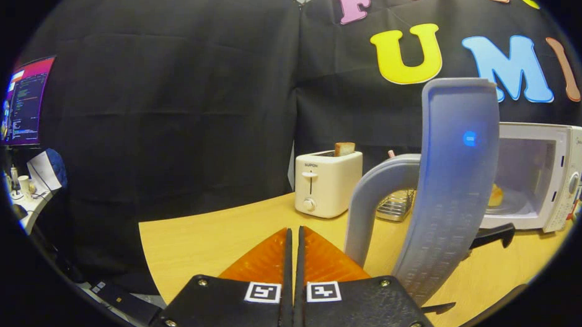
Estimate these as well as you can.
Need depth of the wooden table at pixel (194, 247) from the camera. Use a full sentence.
From the viewpoint of this photo, the wooden table at pixel (194, 247) is 13.1 in away.
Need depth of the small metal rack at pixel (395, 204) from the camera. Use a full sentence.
From the viewpoint of this photo, the small metal rack at pixel (395, 204) is 16.7 in away.
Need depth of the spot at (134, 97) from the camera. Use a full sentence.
From the viewpoint of this photo, the spot at (134, 97) is 21.9 in away.
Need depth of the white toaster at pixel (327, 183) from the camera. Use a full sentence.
From the viewpoint of this photo, the white toaster at pixel (327, 183) is 17.5 in away.
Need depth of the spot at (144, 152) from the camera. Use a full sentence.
From the viewpoint of this photo, the spot at (144, 152) is 24.8 in away.
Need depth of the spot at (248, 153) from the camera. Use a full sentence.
From the viewpoint of this photo, the spot at (248, 153) is 34.9 in away.
